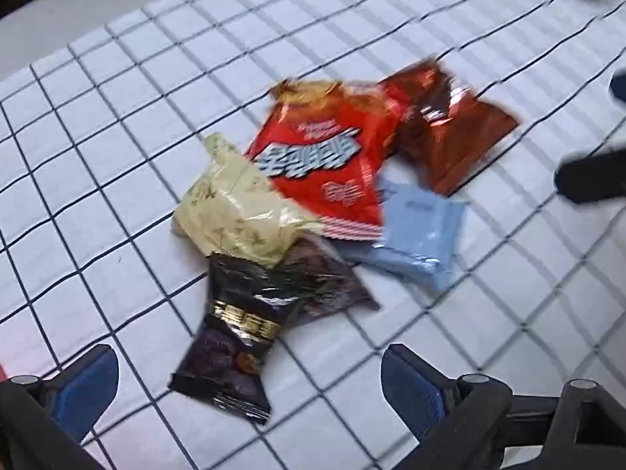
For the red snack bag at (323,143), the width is 0.07 m.
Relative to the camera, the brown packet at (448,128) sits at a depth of 0.26 m.
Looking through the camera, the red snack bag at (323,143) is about 0.26 m away.
